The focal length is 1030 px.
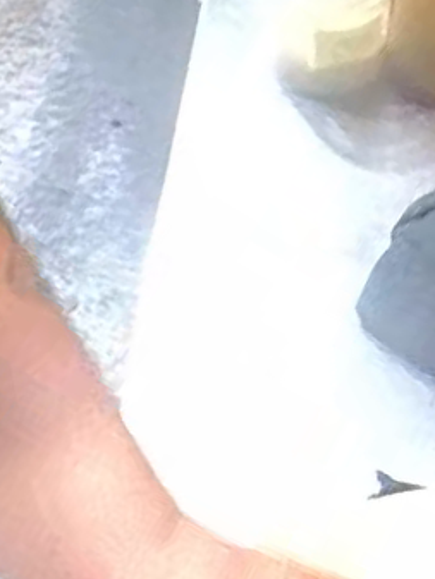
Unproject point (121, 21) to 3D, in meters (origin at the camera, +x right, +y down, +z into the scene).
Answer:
(-0.194, -0.539, 2.064)

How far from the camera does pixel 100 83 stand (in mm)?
2046

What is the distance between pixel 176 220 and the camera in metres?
0.79

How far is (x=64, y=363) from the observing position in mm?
316

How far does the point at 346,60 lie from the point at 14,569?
444 mm

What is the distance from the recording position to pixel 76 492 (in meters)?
0.30

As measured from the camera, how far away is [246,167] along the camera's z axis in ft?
2.38

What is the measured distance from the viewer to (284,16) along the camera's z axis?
675mm

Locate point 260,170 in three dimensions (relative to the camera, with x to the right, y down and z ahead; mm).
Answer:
(30, -82, 714)

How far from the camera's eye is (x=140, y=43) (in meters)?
2.02

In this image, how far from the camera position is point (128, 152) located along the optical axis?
2.02 meters

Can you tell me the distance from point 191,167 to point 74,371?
47.0 centimetres

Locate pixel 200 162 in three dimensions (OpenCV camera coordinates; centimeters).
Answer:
(-1.3, -9.5, 76.7)

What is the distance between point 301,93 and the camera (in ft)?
2.17
